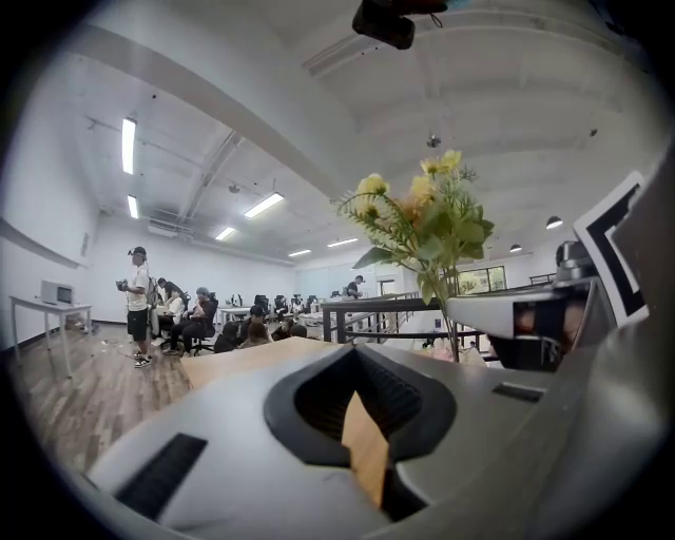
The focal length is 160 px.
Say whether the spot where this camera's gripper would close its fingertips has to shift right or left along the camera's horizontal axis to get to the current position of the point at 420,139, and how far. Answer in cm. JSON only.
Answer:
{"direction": "right", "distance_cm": 126.8}

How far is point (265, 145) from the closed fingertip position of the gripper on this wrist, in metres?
1.32

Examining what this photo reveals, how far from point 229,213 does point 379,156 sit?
4134 millimetres

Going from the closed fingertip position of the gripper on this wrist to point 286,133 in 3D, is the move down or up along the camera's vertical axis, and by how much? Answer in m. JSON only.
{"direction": "up", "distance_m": 0.972}

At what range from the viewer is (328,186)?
56.53 inches

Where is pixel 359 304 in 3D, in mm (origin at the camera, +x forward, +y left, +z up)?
(1111, -104, -257)

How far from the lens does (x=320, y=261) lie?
544.2 centimetres

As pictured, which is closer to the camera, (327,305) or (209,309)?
(327,305)

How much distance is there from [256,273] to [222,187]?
3.32m

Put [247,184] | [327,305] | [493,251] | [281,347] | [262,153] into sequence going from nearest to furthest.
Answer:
[281,347] < [327,305] < [262,153] < [247,184] < [493,251]

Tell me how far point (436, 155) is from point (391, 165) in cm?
88.5

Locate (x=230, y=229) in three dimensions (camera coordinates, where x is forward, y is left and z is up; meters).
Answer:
(3.470, 2.883, 0.983)

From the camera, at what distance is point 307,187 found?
10.743 feet

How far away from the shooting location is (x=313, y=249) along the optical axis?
18.477 ft

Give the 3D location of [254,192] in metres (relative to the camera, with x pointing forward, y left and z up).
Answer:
(3.175, 2.061, 1.742)

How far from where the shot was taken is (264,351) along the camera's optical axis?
0.78 metres

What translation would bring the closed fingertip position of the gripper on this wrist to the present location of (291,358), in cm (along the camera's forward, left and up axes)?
(61.0, 27.5, -40.2)

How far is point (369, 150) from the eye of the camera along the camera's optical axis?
7.690ft

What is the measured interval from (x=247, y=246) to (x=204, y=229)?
1548 millimetres

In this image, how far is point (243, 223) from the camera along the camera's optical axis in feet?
14.58

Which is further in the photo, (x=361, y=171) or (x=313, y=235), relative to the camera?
(x=313, y=235)

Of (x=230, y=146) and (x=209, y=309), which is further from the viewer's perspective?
(x=209, y=309)

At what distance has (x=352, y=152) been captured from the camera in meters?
1.75

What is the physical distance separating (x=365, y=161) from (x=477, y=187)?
127.24 inches

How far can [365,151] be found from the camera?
2163mm

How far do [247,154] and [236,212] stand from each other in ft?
7.27

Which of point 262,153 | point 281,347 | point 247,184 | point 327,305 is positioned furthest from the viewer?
point 247,184
